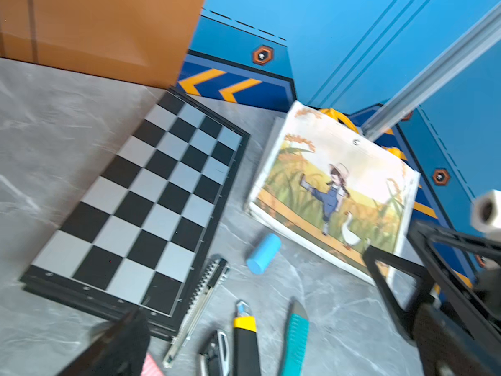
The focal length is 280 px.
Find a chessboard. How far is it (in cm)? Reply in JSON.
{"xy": [121, 259], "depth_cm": 31.0}
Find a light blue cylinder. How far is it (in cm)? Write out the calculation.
Pixel: (258, 263)
Edge pixels: (251, 271), (278, 236)
Size in the image = sqrt((278 - 251)^2 + (271 - 236)^2) = 44 px
Actual size ≈ 6.5 cm
Distance from the camera = focal length * actual size / size in the image = 280 * 6.5 / 44 = 41.4 cm
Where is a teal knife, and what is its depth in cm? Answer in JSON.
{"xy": [299, 323], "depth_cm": 41.5}
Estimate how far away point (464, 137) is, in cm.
68.4
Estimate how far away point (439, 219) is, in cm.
72.5
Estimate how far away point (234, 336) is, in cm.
36.4
